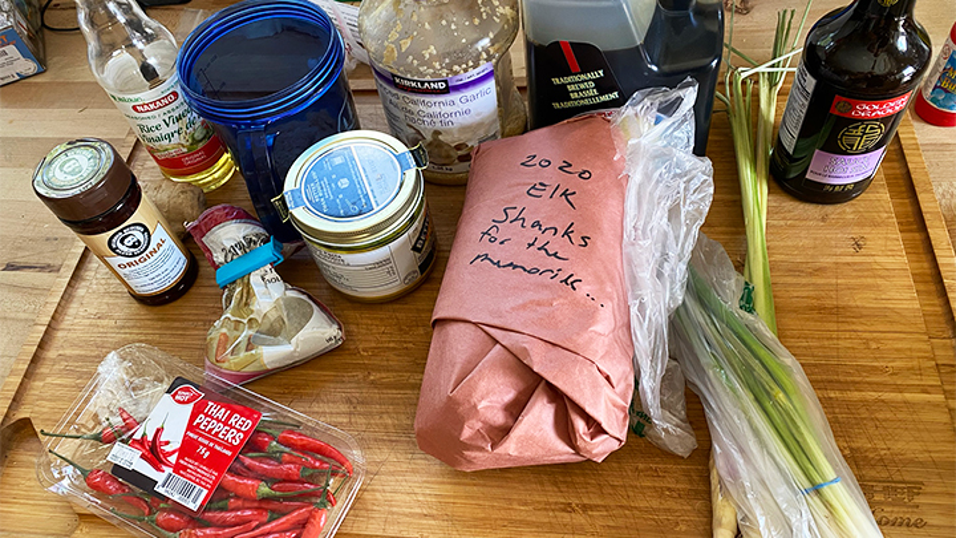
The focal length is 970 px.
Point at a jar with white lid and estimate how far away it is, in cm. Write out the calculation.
Position in the image: (364, 214)
Edges: (332, 136), (397, 296)
Apparent size = sqrt((397 - 332)**2 + (296 - 136)**2) = 173 px
Real size ~ 12.4 cm
Depth = focal length * real size / apparent size = 970 * 12.4 / 173 = 69.5 cm
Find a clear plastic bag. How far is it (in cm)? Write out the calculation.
Position in the image: (661, 249)
Edges: (659, 445), (661, 89)
Apparent size = sqrt((661 - 659)**2 + (445 - 89)**2) = 356 px
Real size ~ 25.2 cm
Depth = focal length * real size / apparent size = 970 * 25.2 / 356 = 68.7 cm
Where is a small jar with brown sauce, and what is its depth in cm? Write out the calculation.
Position in the image: (114, 219)
Edges: (52, 149), (181, 295)
Apparent size = sqrt((181 - 52)**2 + (295 - 149)**2) = 195 px
Real size ~ 13.9 cm
Depth = focal length * real size / apparent size = 970 * 13.9 / 195 = 69.1 cm
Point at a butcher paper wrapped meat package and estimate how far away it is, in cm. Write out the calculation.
Position in the image: (535, 304)
Edges: (503, 466), (575, 118)
Apparent size = sqrt((575 - 503)**2 + (466 - 118)**2) = 355 px
Real size ~ 22.8 cm
Depth = focal length * real size / apparent size = 970 * 22.8 / 355 = 62.3 cm
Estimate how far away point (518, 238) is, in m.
0.653
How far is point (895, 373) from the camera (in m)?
0.680
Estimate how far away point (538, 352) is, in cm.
60.0
